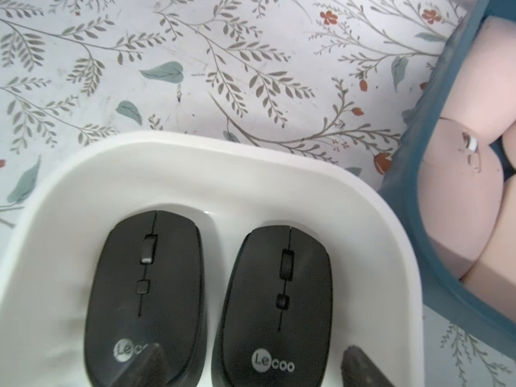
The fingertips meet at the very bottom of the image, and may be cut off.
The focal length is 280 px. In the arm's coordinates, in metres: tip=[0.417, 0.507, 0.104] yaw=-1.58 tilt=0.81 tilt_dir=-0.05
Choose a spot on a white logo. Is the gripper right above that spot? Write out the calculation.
White logo: at (262, 361)
Going straight down, the gripper lands at: (249, 349)
Error right in the picture: about 0.007 m
Error up in the picture: about -0.005 m
Picture right, in the arm's axes = (cos(yaw), sin(yaw)) = (cos(-1.58), sin(-1.58)) = (-0.009, -1.000)
Picture up, in the arm's axes = (-sin(yaw), cos(yaw)) = (1.000, -0.009)
Move = error right * picture right + error up * picture up = 0.007 * (-0.009, -1.000) + (-0.005) * (1.000, -0.009) = (-0.005, -0.007) m
New position = tip + move = (0.417, 0.507) + (-0.005, -0.007) = (0.412, 0.500) m
Distance to move = sqrt((-0.005)^2 + (-0.007)^2) = 0.009 m
Lined up (within 0.02 m)? 0.009 < 0.02, so yes
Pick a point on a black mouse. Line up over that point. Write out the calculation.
Black mouse: at (276, 320)
Going straight down, the gripper lands at: (249, 349)
Error right in the picture: about 0.014 m
Error up in the picture: about 0.013 m
Picture right, in the arm's axes = (cos(yaw), sin(yaw)) = (cos(-1.58), sin(-1.58)) = (-0.009, -1.000)
Picture up, in the arm's axes = (-sin(yaw), cos(yaw)) = (1.000, -0.009)
Move = error right * picture right + error up * picture up = 0.014 * (-0.009, -1.000) + 0.013 * (1.000, -0.009) = (0.013, -0.014) m
New position = tip + move = (0.417, 0.507) + (0.013, -0.014) = (0.430, 0.493) m
Distance to move = sqrt(0.013^2 + (-0.014)^2) = 0.019 m
Lined up to begin with (within 0.02 m)? 0.019 < 0.02, so yes
